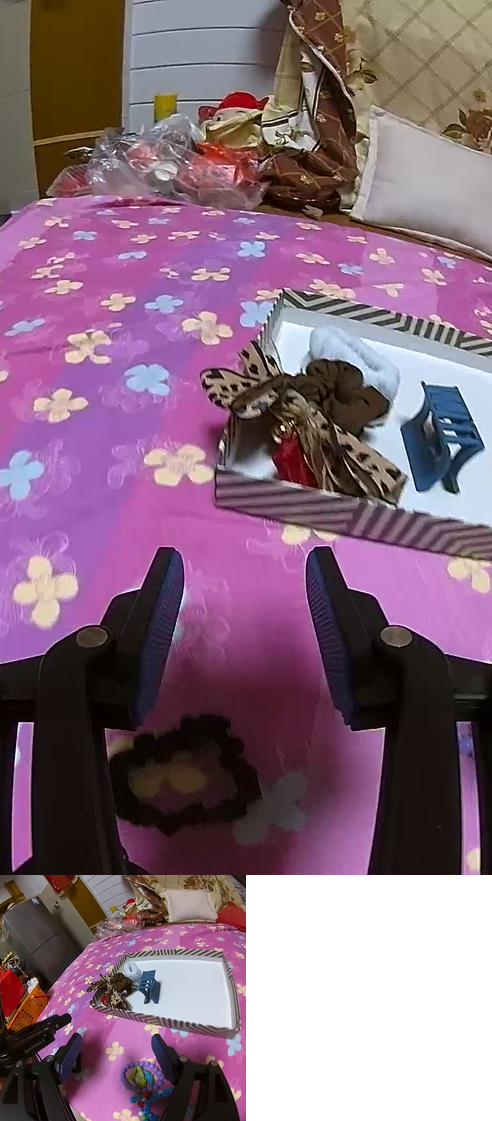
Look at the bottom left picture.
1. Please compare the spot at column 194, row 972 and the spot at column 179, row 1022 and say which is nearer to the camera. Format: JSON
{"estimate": "spot at column 179, row 1022"}
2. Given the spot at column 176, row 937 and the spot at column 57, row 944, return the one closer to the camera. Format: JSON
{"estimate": "spot at column 176, row 937"}
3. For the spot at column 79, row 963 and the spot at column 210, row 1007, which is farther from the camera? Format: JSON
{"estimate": "spot at column 79, row 963"}
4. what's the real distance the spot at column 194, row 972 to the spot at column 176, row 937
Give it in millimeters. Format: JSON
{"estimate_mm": 239}
